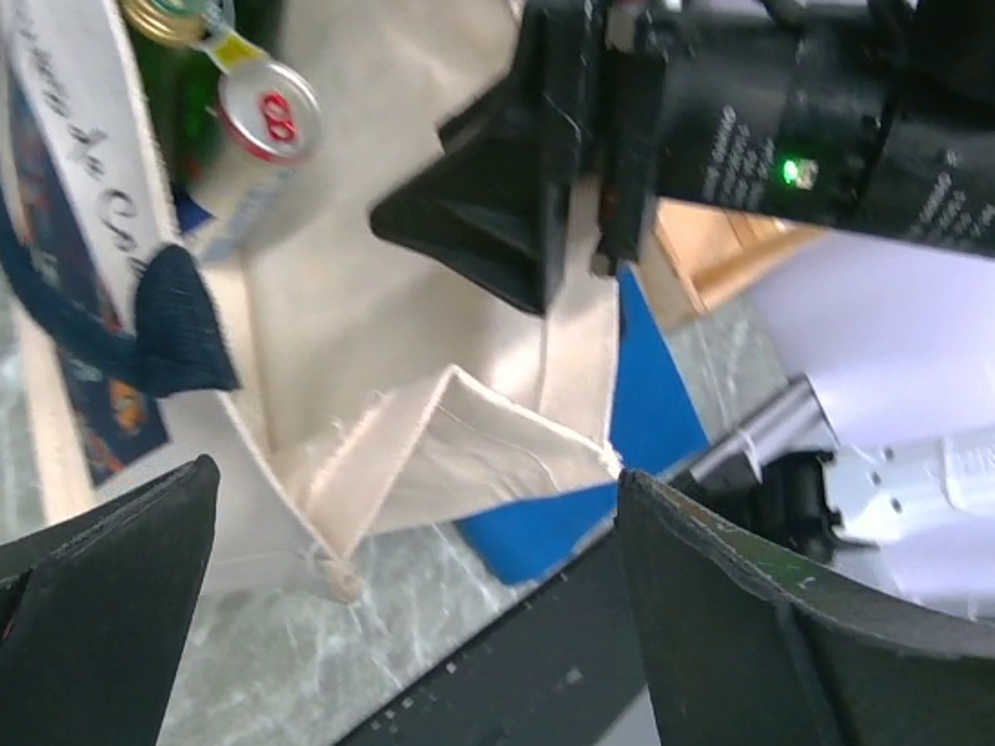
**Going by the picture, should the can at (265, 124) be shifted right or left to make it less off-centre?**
right

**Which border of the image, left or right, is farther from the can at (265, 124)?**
right

